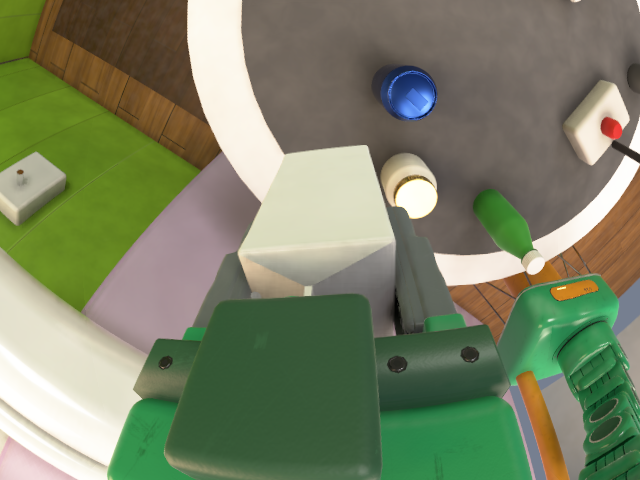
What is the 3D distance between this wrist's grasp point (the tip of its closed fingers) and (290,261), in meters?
0.062

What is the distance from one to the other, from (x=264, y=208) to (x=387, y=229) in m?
0.055

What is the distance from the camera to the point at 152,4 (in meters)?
0.833

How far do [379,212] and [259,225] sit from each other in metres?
0.046

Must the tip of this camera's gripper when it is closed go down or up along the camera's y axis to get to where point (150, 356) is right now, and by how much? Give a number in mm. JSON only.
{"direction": "down", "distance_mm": 36}

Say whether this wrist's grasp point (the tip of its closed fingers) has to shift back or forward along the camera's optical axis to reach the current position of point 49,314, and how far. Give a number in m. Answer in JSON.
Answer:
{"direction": "forward", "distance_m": 0.074}

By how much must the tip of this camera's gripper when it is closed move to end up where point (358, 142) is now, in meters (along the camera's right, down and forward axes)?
(0.052, -0.142, 0.274)

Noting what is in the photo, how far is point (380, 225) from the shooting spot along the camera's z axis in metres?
0.103

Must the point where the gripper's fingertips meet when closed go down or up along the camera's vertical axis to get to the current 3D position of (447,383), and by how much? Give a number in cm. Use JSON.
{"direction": "down", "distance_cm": 3.4}

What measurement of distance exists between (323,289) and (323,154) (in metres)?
0.112

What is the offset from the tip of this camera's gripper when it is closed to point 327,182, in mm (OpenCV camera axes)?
(-1, -24, -19)

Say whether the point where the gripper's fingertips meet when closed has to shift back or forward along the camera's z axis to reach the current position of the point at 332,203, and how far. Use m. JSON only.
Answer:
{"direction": "back", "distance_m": 0.037}

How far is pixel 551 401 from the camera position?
7.356 ft

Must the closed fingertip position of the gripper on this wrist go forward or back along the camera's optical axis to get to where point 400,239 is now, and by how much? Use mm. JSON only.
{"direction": "back", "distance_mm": 36}

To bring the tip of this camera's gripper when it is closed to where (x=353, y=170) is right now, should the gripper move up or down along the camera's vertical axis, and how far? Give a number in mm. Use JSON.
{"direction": "up", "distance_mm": 32}

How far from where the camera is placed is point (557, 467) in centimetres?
37.3

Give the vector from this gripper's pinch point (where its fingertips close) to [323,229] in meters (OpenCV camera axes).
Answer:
(-0.003, -0.001, -0.053)

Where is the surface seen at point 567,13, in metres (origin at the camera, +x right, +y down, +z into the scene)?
(0.393, -0.360, 0.267)

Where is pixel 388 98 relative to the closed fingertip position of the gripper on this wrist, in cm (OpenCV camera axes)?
(6.7, -14.7, 13.2)

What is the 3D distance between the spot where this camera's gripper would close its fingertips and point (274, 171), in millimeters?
339
